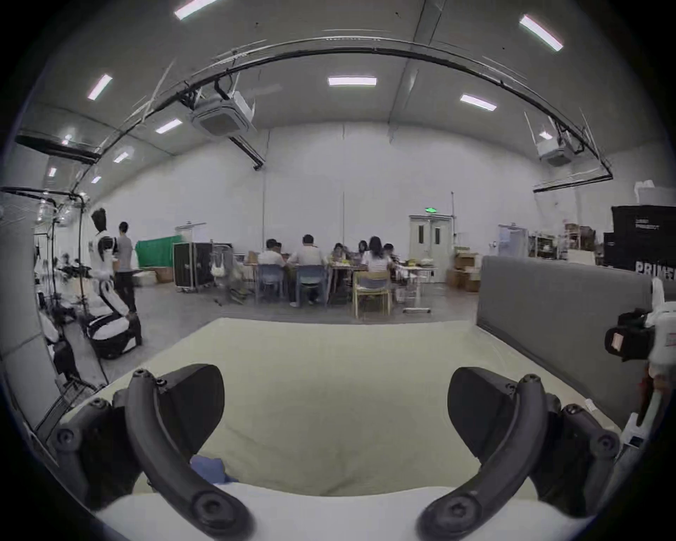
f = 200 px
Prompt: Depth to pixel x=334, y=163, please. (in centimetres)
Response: 581.7 centimetres

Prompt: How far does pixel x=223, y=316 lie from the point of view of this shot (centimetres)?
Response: 286.5 centimetres

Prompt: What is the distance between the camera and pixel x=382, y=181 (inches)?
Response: 229.5 inches

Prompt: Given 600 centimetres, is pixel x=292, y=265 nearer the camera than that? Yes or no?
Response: yes

